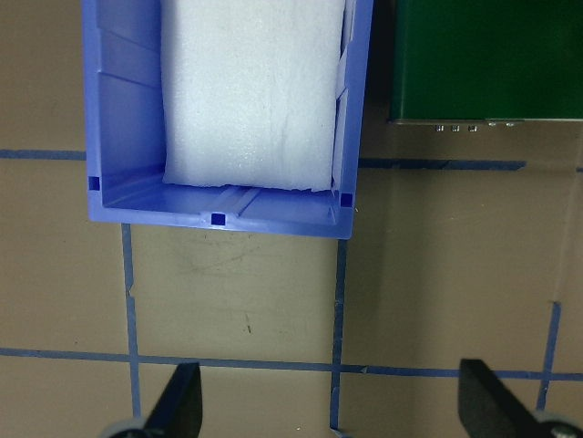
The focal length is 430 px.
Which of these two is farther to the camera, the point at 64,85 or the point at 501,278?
the point at 501,278

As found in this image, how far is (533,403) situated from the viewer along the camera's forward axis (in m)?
0.520

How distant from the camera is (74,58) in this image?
440 millimetres

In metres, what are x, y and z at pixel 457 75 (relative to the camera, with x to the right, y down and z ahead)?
(0.132, -0.119, 0.355)

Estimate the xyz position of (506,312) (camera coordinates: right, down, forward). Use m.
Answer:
(0.238, 0.108, 0.490)

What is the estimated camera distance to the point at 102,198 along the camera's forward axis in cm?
33.7

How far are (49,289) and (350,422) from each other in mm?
405

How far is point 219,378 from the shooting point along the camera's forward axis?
53.4cm

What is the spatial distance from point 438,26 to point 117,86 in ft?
0.871

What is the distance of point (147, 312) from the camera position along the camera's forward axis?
514 millimetres

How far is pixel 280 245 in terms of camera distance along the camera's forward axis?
1.582ft

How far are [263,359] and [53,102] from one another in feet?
1.227

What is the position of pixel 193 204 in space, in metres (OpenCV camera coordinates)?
(-0.091, -0.012, 0.366)

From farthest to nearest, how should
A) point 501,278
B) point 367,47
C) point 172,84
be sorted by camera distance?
point 501,278
point 172,84
point 367,47

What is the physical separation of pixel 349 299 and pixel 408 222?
0.113 meters

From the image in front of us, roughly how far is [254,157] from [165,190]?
0.306ft

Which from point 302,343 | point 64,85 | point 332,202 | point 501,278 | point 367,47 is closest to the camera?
point 367,47

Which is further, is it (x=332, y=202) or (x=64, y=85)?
(x=64, y=85)

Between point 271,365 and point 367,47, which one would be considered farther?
point 271,365

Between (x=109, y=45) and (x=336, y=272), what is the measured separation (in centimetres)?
31.5

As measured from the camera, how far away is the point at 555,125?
1.419 feet

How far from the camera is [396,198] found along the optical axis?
461mm

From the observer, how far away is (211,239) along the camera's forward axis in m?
0.484
